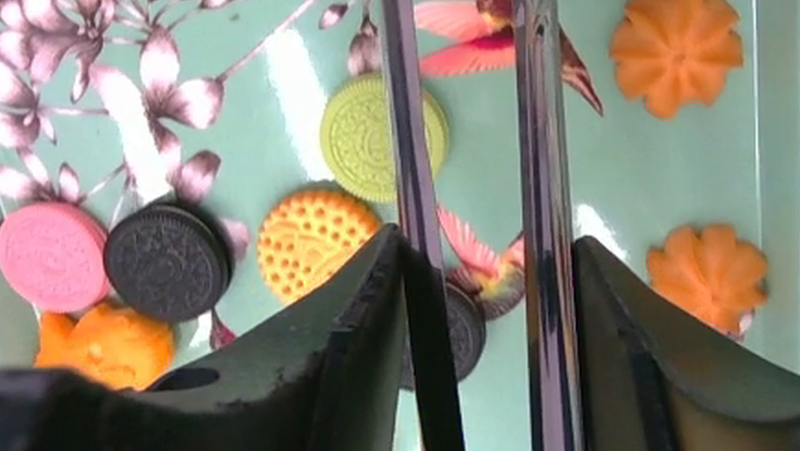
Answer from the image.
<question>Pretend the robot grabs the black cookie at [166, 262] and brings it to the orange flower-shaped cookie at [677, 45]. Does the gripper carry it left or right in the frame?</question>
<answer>right</answer>
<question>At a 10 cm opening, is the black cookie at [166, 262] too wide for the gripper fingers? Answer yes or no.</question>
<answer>no</answer>
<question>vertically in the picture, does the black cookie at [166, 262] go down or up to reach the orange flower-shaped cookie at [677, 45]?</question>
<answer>up</answer>
